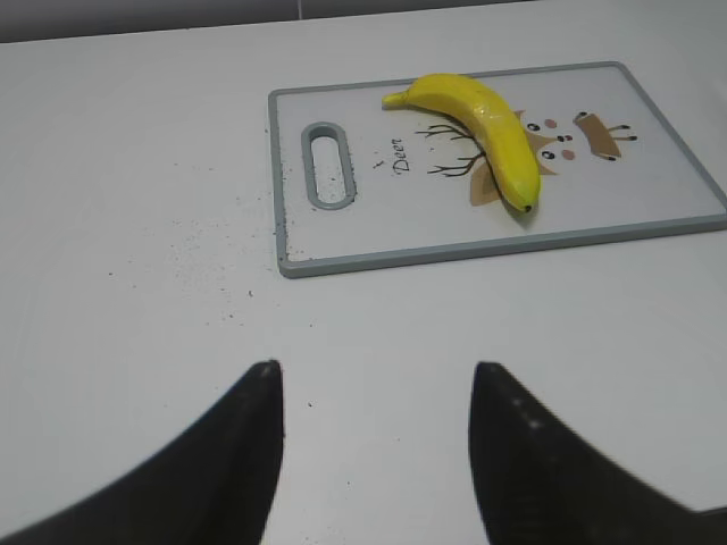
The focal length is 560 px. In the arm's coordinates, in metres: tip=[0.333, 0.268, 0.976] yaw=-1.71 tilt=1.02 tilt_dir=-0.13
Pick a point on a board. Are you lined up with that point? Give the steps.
Board: at (340, 244)
Going straight down, the gripper lands: below the picture
Error right in the picture: about -0.026 m
Error up in the picture: about 0.225 m
Picture right, in the arm's axes = (cos(yaw), sin(yaw)) = (cos(-1.71), sin(-1.71)) = (-0.139, -0.990)
Picture up, in the arm's axes = (-sin(yaw), cos(yaw)) = (0.990, -0.139)
Move = error right * picture right + error up * picture up = -0.026 * (-0.139, -0.990) + 0.225 * (0.990, -0.139) = (0.226, -0.006) m
Goal = tip + move = (0.333, 0.268) + (0.226, -0.006) = (0.559, 0.262) m
Length of the move = sqrt(0.226^2 + (-0.006)^2) = 0.226 m
Lined up (within 0.02 m)? 0.226 >= 0.02, so no
